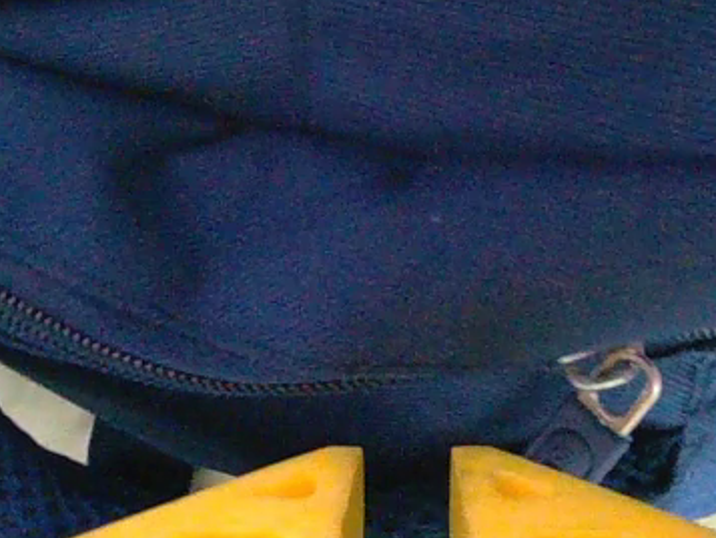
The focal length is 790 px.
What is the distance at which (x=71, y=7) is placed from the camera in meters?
0.10

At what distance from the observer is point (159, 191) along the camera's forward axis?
0.10m

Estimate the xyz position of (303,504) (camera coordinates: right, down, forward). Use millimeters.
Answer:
(-5, 22, 77)

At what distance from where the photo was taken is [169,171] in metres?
0.10

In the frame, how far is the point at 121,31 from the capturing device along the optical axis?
0.328ft

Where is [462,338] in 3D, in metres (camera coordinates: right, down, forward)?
(0.013, 0.009, 0.100)

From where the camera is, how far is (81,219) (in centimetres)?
10.4

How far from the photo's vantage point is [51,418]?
193mm

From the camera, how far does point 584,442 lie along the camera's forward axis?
0.344 feet

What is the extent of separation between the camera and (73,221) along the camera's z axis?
104 millimetres
